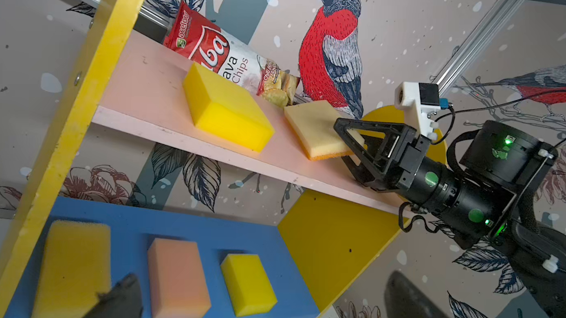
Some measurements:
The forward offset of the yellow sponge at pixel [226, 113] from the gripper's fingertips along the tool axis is 15 centimeters.
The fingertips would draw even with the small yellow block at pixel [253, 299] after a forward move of 21 centimeters.
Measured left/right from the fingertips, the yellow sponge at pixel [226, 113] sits 3 centimeters to the left.
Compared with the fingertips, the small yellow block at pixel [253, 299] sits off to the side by 1 centimeter to the left.
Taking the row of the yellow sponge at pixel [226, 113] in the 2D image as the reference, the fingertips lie below it.
